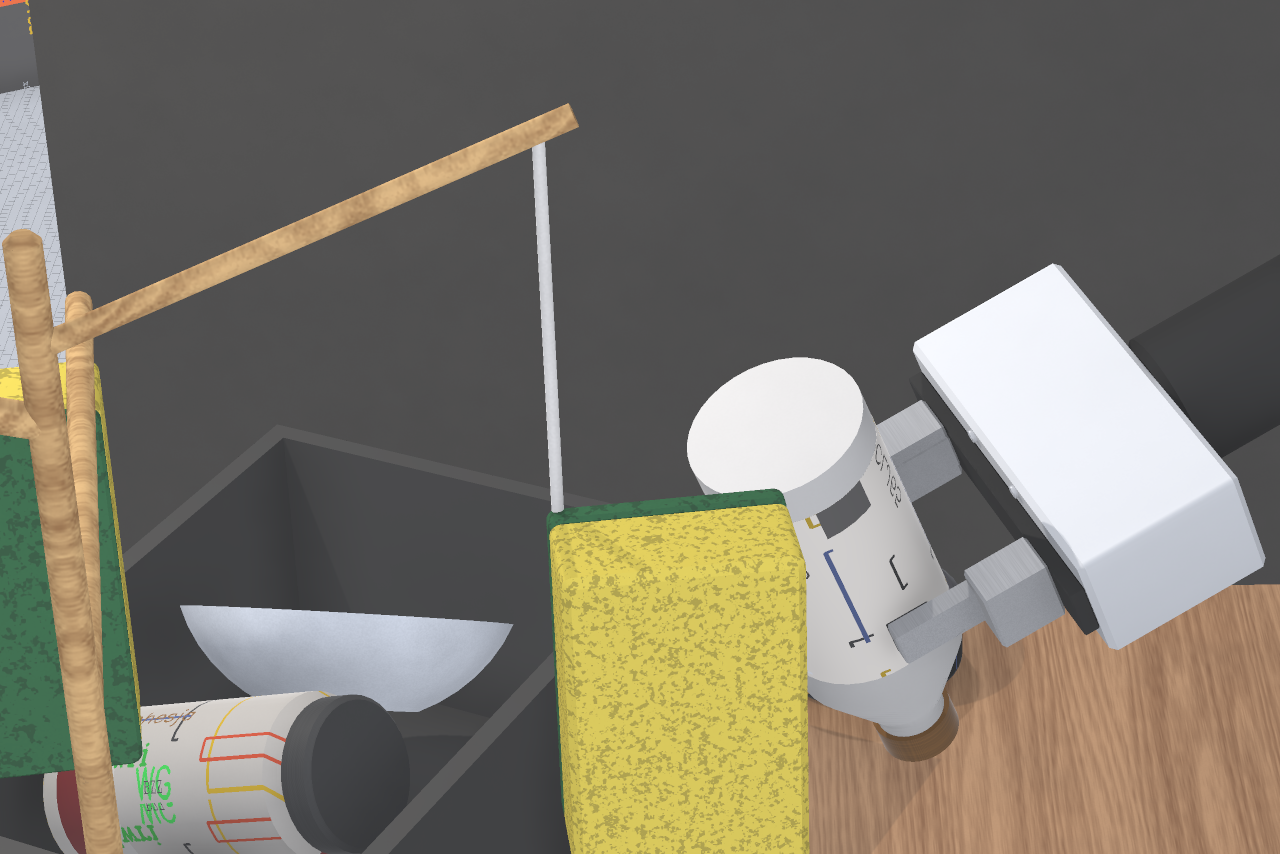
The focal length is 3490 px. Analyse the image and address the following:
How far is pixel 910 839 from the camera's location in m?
1.415

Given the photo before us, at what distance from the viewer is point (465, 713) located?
4.919 feet

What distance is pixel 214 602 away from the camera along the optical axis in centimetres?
145.3

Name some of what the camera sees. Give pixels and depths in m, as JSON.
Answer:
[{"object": "bowl", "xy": [345, 652], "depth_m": 1.328}, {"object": "sponge", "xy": [681, 675], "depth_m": 0.791}]

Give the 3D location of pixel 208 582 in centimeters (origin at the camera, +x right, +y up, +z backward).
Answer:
(-17.9, -6.4, -144.5)

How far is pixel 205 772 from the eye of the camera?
1.286m

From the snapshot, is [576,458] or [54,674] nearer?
[54,674]

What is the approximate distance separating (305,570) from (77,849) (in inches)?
8.25

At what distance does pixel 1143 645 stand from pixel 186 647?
1.374 ft

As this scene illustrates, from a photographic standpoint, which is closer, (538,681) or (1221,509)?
(1221,509)

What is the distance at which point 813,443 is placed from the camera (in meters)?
1.178

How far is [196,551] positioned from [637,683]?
666mm

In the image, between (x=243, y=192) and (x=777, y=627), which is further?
(x=243, y=192)

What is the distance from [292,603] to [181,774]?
8.86 inches

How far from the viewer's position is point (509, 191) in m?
1.777

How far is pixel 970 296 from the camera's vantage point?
1802mm

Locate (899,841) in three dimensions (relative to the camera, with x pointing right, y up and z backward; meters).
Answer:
(0.105, -0.168, -1.414)

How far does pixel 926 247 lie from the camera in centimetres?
178.9
